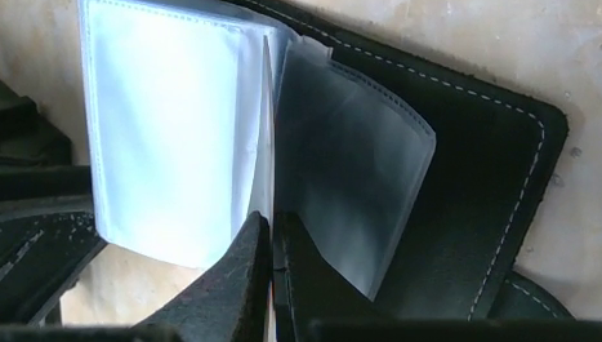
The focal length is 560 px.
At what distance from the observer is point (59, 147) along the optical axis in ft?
0.908

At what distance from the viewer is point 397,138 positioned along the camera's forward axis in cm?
13.9

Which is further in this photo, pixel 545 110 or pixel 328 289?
pixel 545 110

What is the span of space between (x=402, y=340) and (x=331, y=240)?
0.128 m

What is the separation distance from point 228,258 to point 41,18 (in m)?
0.211

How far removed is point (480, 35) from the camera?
12.1 cm

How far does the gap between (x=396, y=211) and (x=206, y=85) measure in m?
0.066

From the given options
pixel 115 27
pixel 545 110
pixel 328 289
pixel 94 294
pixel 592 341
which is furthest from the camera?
pixel 94 294

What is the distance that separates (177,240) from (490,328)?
0.171 metres

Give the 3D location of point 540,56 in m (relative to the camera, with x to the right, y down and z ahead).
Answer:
(0.049, -0.024, 0.114)

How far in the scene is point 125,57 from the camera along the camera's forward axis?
0.167 m

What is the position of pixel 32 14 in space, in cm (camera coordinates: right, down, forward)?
(-13.2, -7.7, 26.7)

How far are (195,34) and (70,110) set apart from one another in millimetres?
141

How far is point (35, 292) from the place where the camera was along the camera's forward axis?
0.215 m

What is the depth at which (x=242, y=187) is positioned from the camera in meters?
0.176

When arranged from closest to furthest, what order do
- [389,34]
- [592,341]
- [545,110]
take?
1. [592,341]
2. [545,110]
3. [389,34]

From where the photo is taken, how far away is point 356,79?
0.470 ft

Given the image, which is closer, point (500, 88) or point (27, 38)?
point (500, 88)

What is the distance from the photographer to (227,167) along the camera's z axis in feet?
0.572

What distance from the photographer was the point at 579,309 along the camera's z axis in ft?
0.412

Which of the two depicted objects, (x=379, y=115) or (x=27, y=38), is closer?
(x=379, y=115)

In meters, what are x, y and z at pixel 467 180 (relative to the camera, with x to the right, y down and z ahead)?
(0.038, 0.002, 0.130)

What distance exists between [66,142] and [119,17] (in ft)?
0.453
